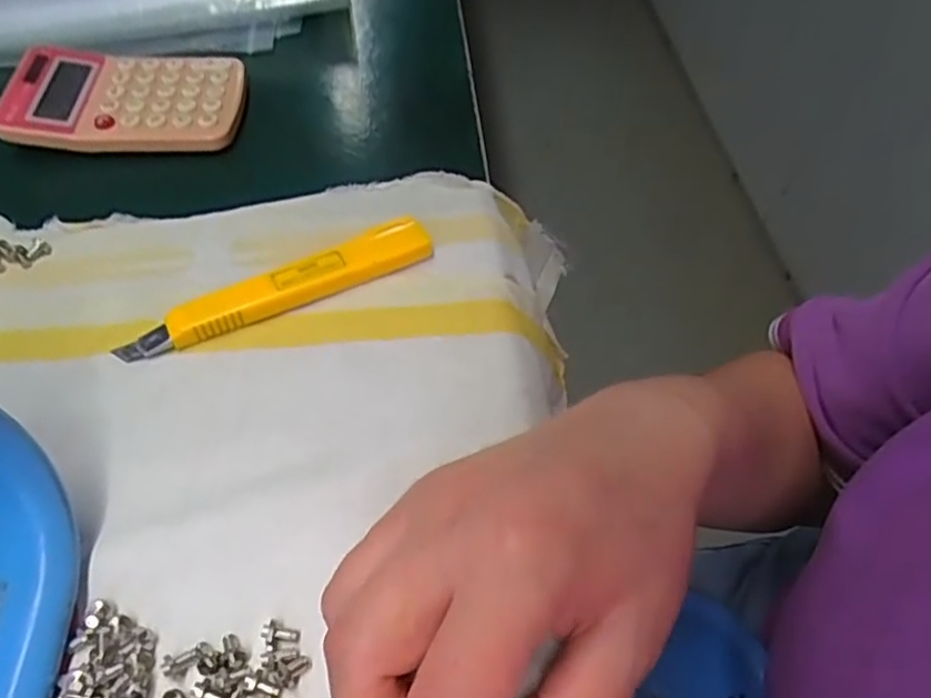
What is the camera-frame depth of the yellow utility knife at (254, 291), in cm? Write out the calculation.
Edges: (112, 352), (429, 232)
True size across the view ≈ 13.8 cm
Size in pixels = √((429 − 112)² + (352 − 232)²) = 339 px
Focal length ≈ 670 px
Distance = focal length × true size / size in pixels = 670 × 13.8 / 339 = 27.3 cm
